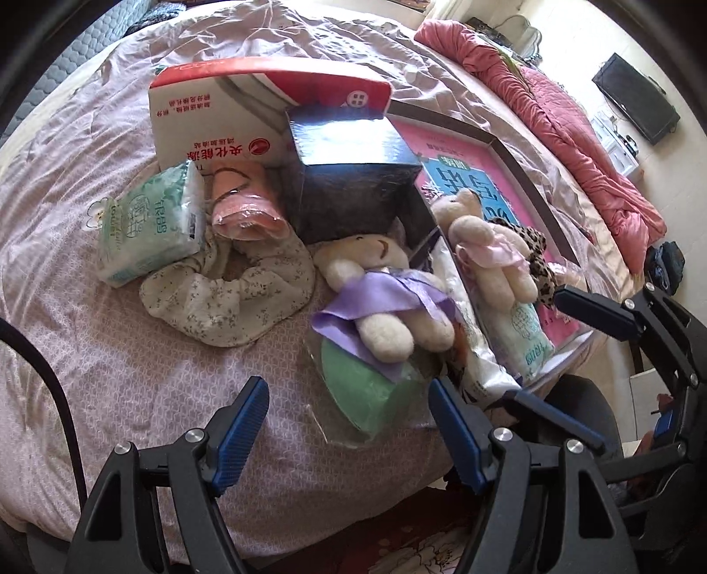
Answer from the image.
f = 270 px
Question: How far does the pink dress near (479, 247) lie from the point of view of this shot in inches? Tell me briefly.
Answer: About 5.9 inches.

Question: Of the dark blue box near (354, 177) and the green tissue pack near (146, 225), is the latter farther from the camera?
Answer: No.

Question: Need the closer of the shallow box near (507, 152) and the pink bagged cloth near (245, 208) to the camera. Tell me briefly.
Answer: The pink bagged cloth is closer to the camera.

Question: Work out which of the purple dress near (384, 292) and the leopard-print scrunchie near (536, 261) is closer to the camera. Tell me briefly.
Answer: The purple dress, by the look of it.

